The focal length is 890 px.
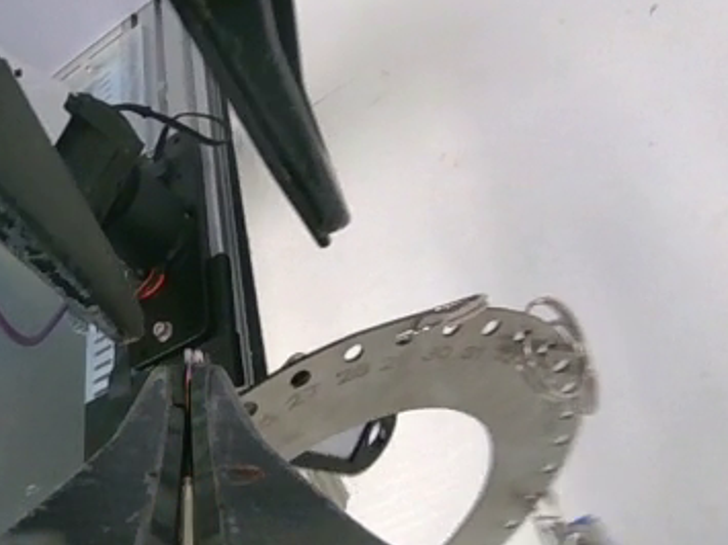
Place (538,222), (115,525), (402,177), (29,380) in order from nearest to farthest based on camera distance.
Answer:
(115,525) < (538,222) < (402,177) < (29,380)

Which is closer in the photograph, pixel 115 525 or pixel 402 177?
pixel 115 525

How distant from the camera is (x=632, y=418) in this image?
16.02 inches

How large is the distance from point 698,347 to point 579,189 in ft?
0.35

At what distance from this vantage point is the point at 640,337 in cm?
42.4

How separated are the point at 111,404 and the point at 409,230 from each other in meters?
0.23

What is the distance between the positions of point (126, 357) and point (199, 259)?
86 mm

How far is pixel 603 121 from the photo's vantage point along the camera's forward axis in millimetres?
492

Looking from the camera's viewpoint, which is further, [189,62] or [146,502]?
[189,62]

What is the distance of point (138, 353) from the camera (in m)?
0.59

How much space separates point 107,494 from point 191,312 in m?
0.50

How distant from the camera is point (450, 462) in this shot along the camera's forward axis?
0.44m

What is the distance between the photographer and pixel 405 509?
43.7cm

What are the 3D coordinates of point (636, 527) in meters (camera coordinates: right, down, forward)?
(0.108, 0.104, 0.384)

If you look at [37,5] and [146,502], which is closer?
[146,502]

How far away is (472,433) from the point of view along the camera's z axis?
44.1 cm

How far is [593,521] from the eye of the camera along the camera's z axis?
39.2cm

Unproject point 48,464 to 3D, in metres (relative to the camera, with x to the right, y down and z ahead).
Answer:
(-0.220, 0.134, 0.587)

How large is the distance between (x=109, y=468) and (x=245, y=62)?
0.07 metres

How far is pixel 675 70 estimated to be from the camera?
485mm

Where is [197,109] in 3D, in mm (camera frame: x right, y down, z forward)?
(-133, -129, 691)

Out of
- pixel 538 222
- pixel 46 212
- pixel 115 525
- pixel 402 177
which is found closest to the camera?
pixel 115 525

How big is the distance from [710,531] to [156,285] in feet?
1.23
